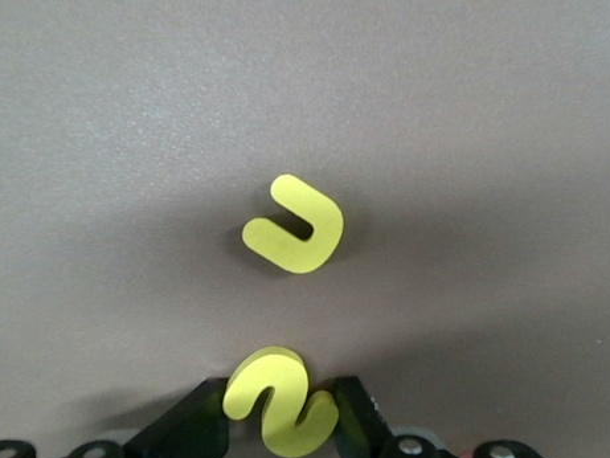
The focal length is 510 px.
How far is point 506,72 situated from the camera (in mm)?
146

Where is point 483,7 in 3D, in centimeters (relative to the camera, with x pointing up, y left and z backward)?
(6.4, -5.2, -14.4)

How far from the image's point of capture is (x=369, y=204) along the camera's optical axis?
14.8 cm

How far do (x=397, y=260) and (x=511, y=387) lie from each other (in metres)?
0.053

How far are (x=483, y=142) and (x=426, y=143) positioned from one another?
0.056ft

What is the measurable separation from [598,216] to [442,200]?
0.159 ft

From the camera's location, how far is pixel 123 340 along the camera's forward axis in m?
0.148

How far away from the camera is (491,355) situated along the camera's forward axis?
0.507 feet

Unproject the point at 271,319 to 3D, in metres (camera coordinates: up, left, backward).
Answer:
(-0.026, 0.010, -0.150)

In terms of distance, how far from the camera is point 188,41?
14.1 cm

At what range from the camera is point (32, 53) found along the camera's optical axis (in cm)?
13.9

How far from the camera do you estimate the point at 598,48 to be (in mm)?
147

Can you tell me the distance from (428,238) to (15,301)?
0.119 m

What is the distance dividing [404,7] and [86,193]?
10.4 centimetres

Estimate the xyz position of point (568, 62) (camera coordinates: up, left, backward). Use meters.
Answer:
(0.049, -0.077, -0.147)

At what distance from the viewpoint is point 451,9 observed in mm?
144

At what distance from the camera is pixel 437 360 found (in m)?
0.154

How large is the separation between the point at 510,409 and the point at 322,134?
0.101 m
